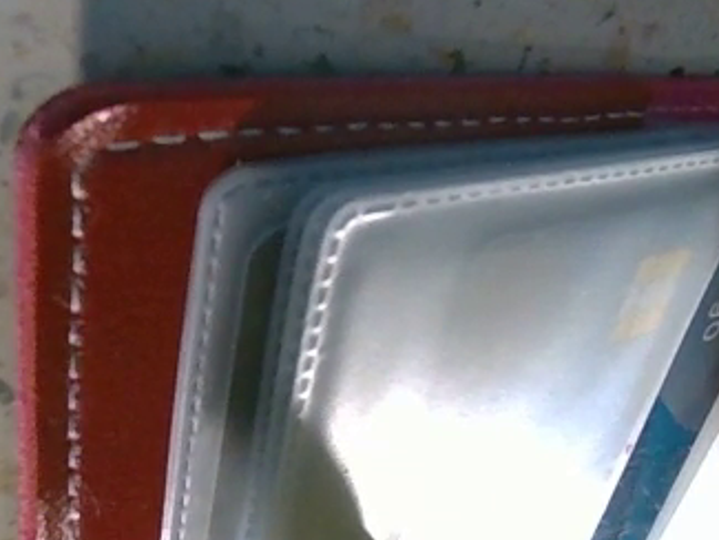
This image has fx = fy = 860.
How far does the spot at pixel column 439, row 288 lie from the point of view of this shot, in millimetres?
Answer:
73
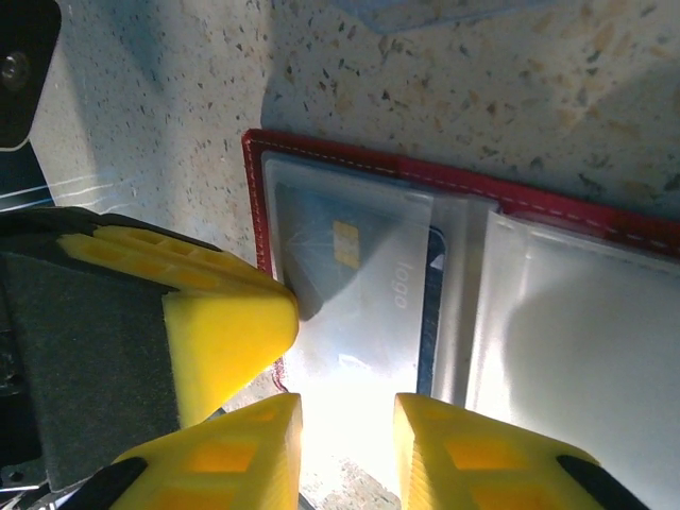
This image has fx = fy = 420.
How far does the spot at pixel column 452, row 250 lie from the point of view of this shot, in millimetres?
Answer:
78
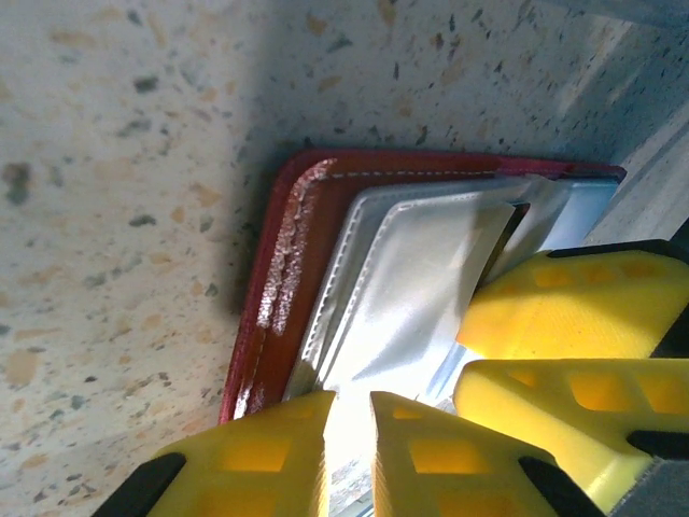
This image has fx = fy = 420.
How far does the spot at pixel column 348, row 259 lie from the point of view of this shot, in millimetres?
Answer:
71
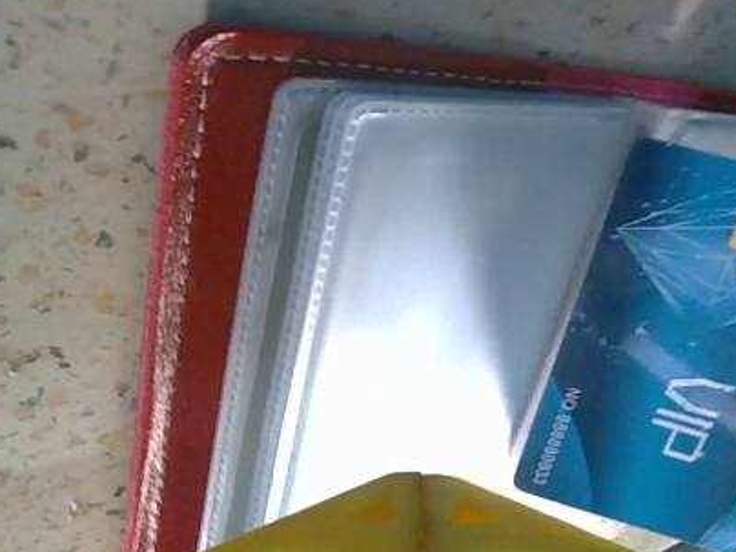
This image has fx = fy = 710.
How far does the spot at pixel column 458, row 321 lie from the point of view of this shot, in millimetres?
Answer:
118
